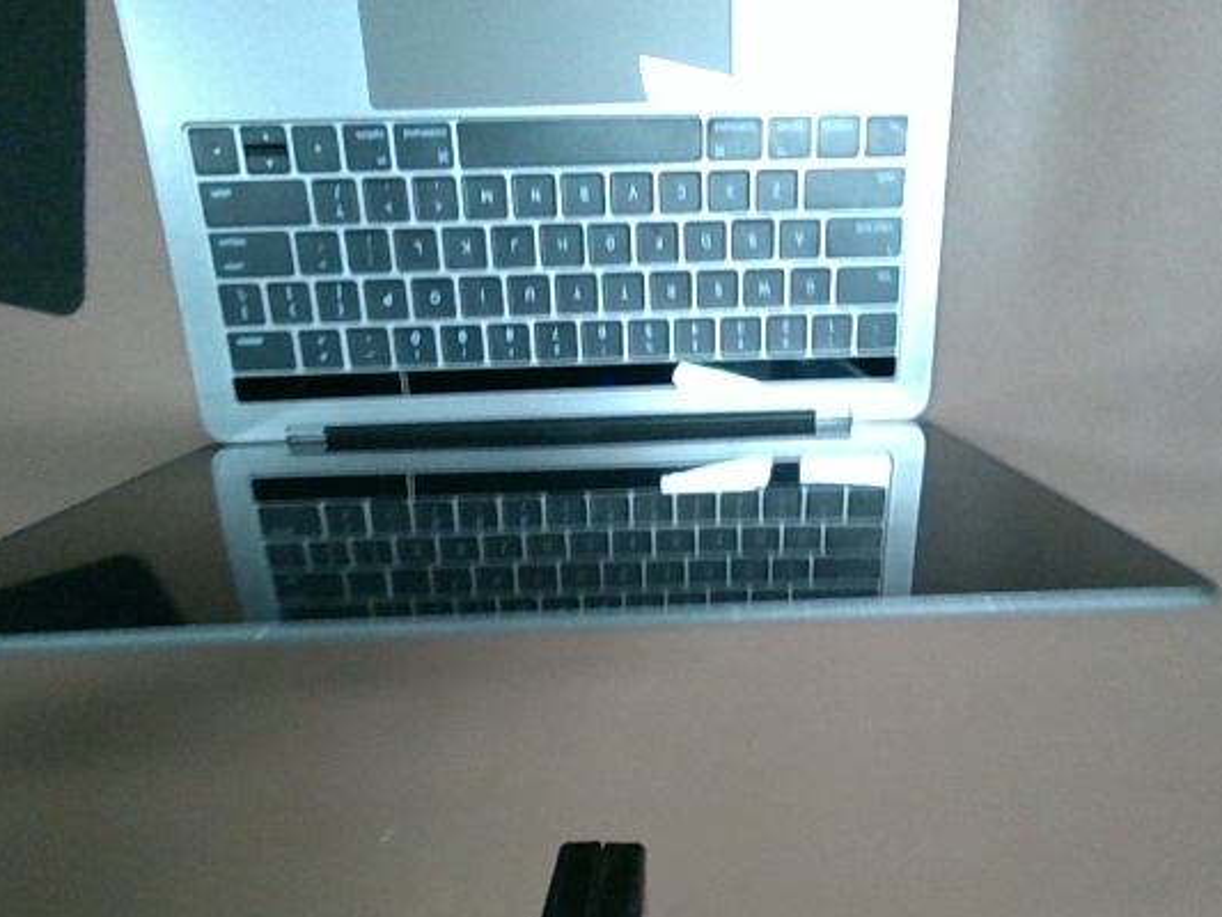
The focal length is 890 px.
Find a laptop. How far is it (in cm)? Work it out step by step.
Location: (459, 218)
Opposite edges: (163, 223), (941, 223)
Size in pixels = 941 - 163 = 778 px
Actual size: about 30.5 cm
Depth = focal length * actual size / size in pixels = 890 * 30.5 / 778 = 34.9 cm
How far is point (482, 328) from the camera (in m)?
0.358
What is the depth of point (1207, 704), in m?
0.443
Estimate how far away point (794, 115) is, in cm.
33.9
